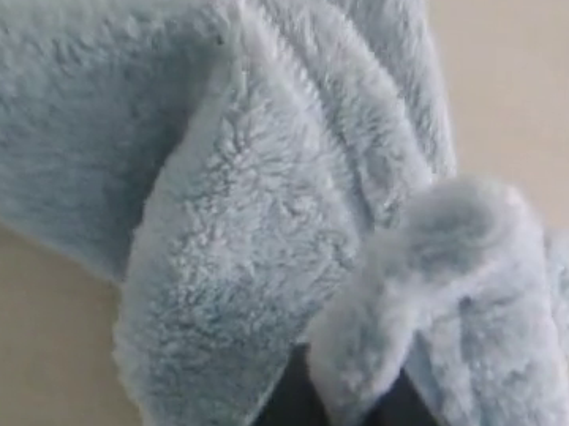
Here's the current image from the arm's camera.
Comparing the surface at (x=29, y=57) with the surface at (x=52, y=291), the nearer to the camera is the surface at (x=29, y=57).
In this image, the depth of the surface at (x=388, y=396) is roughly 9.8cm.
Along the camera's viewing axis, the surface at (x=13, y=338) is 22.0cm out.
